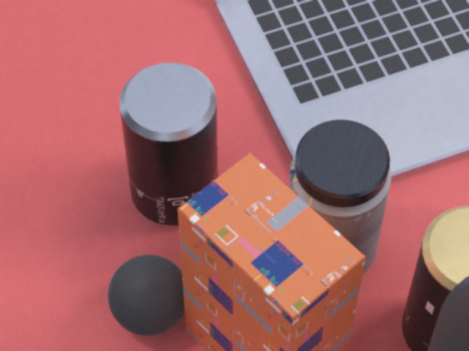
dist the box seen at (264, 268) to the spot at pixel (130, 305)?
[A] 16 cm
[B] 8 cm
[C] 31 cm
[A] 16 cm
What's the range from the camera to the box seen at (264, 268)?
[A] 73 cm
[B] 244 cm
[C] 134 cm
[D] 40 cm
[A] 73 cm
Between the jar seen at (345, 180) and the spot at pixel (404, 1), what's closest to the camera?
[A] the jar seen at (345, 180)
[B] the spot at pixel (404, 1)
[A] the jar seen at (345, 180)
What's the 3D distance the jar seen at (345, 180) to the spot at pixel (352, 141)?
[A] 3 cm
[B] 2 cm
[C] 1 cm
[A] 3 cm
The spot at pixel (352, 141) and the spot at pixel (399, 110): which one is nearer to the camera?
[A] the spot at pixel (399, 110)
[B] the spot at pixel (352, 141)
[B] the spot at pixel (352, 141)
